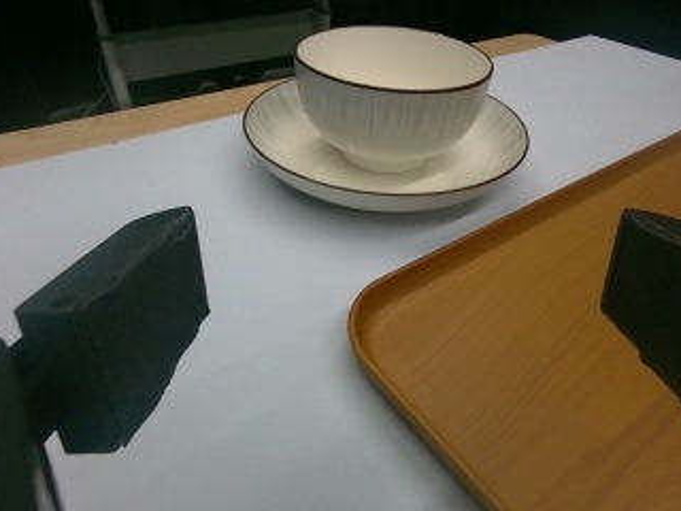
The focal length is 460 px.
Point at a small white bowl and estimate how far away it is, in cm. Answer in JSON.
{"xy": [358, 90], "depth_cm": 22.9}
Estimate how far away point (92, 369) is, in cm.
6.1
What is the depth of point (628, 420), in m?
0.172
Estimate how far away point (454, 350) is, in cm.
19.3
